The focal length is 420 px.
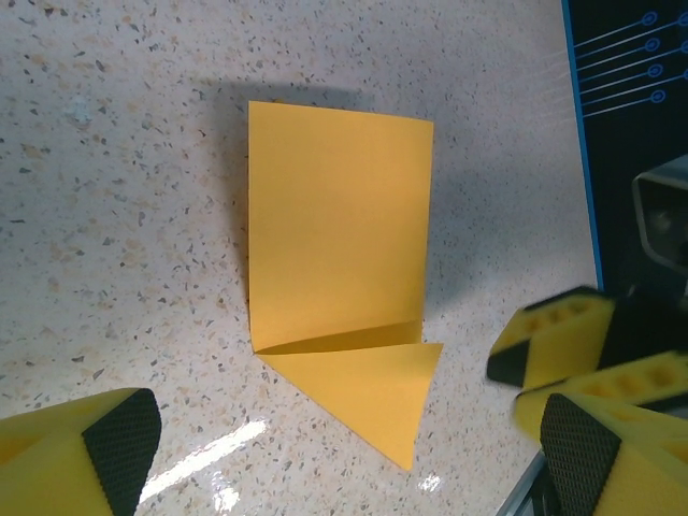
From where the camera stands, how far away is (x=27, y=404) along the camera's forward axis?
117mm

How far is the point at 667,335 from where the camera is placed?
185 millimetres

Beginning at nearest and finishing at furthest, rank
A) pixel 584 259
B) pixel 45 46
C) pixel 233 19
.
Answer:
pixel 45 46 < pixel 233 19 < pixel 584 259

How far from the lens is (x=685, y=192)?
163mm

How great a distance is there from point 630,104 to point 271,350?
68.6cm

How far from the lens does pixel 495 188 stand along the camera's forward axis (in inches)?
14.47

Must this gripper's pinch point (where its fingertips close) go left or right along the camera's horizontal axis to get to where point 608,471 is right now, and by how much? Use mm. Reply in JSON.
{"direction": "right", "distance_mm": 44}

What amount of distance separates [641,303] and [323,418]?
158 millimetres

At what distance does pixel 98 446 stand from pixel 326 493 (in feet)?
0.493

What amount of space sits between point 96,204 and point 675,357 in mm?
211

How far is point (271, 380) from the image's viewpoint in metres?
0.179

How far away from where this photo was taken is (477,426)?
31.0cm

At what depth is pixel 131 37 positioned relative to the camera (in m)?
0.147

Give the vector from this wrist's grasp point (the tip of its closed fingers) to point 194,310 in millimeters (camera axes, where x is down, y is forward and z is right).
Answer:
(-15, 63, -57)

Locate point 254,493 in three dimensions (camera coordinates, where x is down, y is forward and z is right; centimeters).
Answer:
(9.6, 16.8, -3.6)

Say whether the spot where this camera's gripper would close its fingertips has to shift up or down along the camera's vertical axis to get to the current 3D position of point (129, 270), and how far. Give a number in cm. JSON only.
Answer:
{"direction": "up", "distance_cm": 3.0}

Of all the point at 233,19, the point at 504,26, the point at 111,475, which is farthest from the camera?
the point at 504,26

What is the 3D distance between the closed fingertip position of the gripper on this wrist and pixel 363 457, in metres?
0.143

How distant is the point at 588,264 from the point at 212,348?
57.9 cm

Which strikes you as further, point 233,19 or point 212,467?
point 233,19

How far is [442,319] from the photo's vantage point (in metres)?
0.285

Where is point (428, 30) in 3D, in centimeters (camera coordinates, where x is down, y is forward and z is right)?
(-16.5, 30.2, 6.1)

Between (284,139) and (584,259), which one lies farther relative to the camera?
(584,259)

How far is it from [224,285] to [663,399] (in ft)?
0.536

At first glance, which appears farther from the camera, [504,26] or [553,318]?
[504,26]

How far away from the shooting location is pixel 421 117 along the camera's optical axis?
28.5 cm

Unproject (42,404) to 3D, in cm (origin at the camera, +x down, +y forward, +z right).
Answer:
(4.3, 12.0, -8.7)
